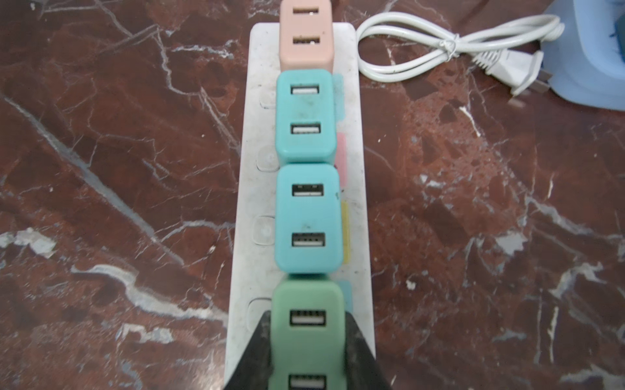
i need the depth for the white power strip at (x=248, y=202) ~131 mm
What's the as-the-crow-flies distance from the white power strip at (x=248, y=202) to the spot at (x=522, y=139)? ~214 mm
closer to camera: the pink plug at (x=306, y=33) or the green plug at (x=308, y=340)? the green plug
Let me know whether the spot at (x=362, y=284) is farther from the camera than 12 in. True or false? false
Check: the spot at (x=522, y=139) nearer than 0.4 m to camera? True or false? true
